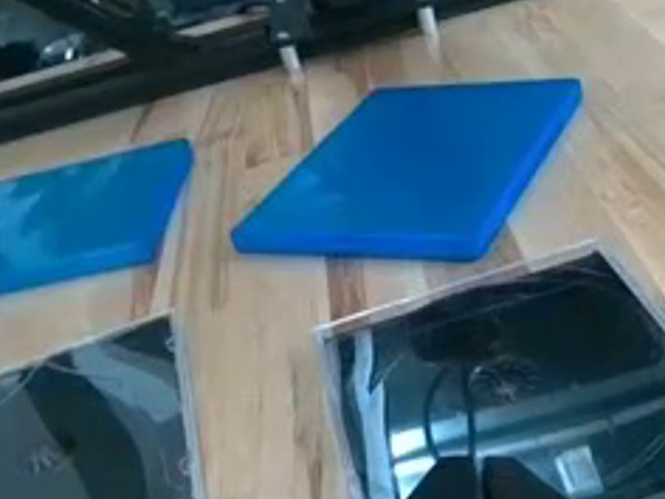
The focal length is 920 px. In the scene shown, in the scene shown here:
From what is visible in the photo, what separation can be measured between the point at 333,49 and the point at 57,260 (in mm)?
303

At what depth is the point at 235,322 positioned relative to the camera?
412 mm

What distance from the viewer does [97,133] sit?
690 mm

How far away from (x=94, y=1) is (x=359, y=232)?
0.37m

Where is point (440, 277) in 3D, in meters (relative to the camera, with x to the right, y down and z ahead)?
(0.048, 0.013, 0.398)

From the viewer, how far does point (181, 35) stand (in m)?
0.73

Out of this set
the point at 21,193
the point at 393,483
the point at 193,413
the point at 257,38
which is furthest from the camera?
the point at 257,38

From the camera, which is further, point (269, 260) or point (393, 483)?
point (269, 260)

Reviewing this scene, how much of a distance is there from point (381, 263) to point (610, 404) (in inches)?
5.91

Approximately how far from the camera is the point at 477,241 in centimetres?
40.5

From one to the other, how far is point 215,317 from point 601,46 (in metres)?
0.32

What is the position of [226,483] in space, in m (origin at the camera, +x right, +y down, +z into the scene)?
(-0.037, 0.084, 0.322)

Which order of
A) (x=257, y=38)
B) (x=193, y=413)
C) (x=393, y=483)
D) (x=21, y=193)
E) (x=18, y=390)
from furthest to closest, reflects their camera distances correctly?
(x=257, y=38)
(x=21, y=193)
(x=18, y=390)
(x=193, y=413)
(x=393, y=483)

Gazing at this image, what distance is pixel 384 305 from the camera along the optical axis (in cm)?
39.3

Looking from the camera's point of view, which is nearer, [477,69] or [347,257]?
[347,257]

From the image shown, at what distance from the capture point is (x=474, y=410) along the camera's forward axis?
12.52 inches

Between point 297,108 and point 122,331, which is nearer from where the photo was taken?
point 122,331

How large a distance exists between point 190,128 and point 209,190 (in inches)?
4.37

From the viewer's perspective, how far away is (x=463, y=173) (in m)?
0.46

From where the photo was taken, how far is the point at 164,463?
1.107 ft

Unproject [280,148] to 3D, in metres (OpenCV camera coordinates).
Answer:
(-0.031, -0.061, 0.572)

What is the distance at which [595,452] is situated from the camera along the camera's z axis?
0.930ft

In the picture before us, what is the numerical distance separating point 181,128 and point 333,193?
0.21m
